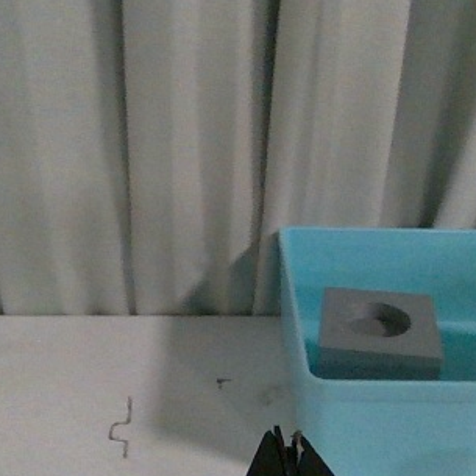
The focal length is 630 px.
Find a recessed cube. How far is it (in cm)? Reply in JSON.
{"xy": [376, 334], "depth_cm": 48.3}
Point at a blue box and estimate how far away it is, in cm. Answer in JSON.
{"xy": [390, 448], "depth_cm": 41.9}
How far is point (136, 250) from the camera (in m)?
0.591
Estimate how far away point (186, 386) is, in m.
0.545
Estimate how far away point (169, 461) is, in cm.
47.1
